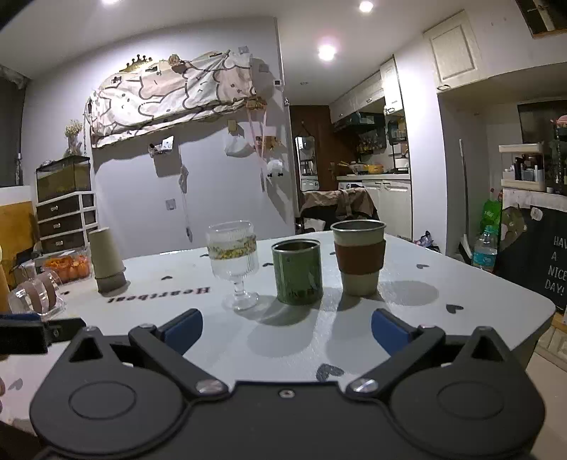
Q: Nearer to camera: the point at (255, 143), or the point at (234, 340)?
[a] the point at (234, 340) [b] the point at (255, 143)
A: [a] the point at (234, 340)
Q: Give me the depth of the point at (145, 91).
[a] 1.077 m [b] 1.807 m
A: [a] 1.077 m
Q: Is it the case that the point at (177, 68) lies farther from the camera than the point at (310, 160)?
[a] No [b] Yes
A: [a] No
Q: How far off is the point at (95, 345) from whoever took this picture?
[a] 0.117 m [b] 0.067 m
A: [b] 0.067 m
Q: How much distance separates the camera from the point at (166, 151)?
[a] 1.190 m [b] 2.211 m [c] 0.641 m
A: [a] 1.190 m
